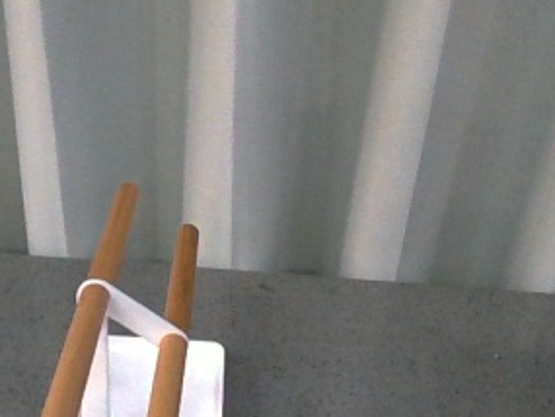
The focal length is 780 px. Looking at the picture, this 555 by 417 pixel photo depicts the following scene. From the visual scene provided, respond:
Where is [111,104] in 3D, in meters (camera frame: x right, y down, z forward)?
(-0.137, -0.085, 0.641)

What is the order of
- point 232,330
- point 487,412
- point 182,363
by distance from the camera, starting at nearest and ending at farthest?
point 182,363 → point 487,412 → point 232,330

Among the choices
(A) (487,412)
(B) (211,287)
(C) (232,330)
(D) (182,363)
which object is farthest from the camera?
(B) (211,287)

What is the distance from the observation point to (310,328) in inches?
24.25

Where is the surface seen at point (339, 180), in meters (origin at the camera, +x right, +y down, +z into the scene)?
(0.052, -0.023, 0.682)

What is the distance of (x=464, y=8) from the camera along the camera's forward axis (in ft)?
1.94

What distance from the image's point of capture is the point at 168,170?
0.68m

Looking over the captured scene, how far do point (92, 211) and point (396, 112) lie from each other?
0.27 meters

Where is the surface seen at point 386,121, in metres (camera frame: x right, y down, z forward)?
(0.085, -0.067, 0.634)

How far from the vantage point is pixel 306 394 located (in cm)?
53.7

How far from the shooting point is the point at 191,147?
64.8 cm

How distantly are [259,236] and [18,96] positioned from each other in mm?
233

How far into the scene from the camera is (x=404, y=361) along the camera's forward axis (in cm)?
58.6

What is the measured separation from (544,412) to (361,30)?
0.31 meters

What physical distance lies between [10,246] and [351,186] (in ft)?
1.06

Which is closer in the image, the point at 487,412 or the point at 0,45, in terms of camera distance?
the point at 487,412

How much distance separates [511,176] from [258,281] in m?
0.23

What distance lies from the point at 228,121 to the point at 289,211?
113 mm

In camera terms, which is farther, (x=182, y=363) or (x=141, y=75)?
(x=141, y=75)

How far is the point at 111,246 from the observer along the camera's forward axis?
0.42m

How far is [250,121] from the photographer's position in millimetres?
620

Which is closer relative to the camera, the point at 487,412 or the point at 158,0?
the point at 487,412

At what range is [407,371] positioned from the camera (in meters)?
0.57
